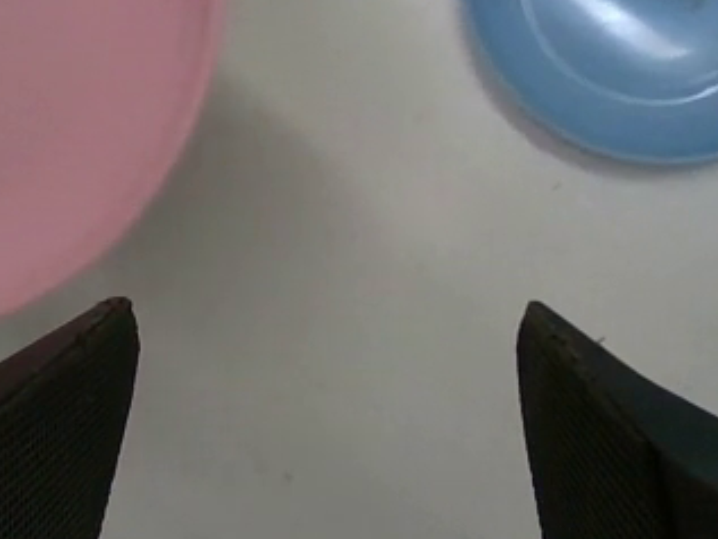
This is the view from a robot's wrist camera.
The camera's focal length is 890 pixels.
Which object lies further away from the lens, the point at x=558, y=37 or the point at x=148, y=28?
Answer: point at x=558, y=37
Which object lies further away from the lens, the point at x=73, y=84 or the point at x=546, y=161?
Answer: point at x=546, y=161
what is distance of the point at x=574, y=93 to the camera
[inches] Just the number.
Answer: 17.1
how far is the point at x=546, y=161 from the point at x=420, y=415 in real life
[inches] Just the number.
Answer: 5.8
